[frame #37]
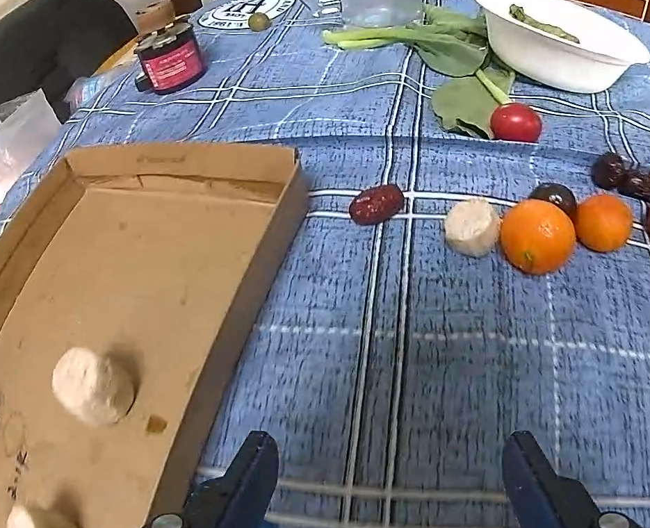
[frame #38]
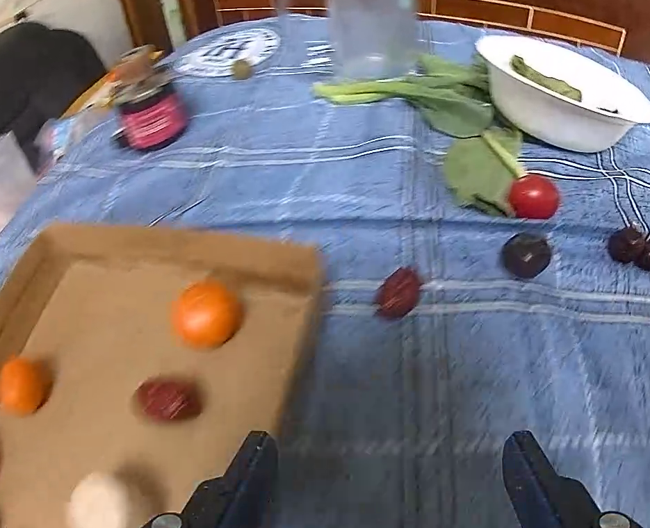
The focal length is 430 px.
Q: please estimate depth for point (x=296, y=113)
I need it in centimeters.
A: 35.2 cm.
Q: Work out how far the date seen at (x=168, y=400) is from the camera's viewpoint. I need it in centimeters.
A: 17.4 cm.
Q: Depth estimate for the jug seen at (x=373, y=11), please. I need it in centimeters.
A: 31.0 cm.
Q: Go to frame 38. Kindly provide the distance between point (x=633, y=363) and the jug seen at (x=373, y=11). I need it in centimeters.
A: 31.9 cm.
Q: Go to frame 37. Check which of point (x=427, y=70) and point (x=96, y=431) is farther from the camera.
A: Point (x=427, y=70).
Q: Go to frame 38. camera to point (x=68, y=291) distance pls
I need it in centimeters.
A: 25.4 cm.
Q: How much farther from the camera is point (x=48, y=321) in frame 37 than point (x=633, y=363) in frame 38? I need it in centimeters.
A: 5.5 cm.
